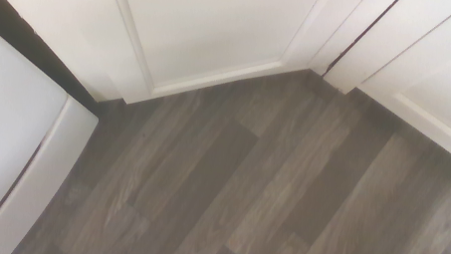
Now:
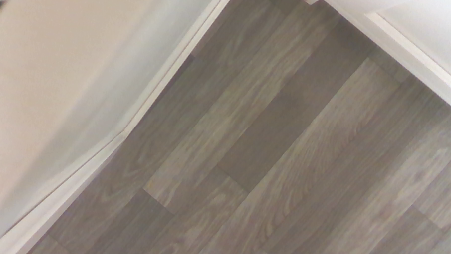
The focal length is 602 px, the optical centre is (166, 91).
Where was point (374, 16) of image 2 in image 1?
[398, 95]
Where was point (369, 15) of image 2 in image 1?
[395, 95]
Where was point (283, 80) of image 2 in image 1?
[330, 152]
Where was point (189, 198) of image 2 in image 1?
[263, 252]
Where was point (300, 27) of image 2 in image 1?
[339, 111]
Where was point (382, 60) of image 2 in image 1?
[406, 133]
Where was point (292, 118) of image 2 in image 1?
[340, 182]
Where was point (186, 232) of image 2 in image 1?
out of view
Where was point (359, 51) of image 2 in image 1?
[387, 129]
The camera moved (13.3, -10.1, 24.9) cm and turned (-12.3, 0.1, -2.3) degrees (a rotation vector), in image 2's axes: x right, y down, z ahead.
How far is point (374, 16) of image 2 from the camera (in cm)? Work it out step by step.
Same point in image 1: (398, 95)
Lens distortion: small
Without the rotation = (398, 95) rotated by (12.3, -0.1, 2.3) degrees = (404, -26)
Parallax in y = -26 - 16 = -42 px
Pixels from centre = -26 - 91 = -117 px
Depth = (focal length * move down - pixels from centre * move ahead) / parallax = (602 * (-10.1) - (-117) * 24.9) / (-42) = (-6080.2 - (-2913.3)) / (-42) = -3166.9 / (-42) = 75.4 cm
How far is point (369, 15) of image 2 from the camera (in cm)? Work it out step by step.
Same point in image 1: (395, 95)
Lens distortion: small
Without the rotation = (395, 95) rotated by (12.3, -0.1, 2.3) degrees = (401, -27)
Parallax in y = -27 - 15 = -42 px
Pixels from centre = -27 - 91 = -118 px
Depth = (focal length * move down - pixels from centre * move ahead) / parallax = (602 * (-10.1) - (-118) * 24.9) / (-42) = (-6080.2 - (-2938.2)) / (-42) = -3142 / (-42) = 74.8 cm
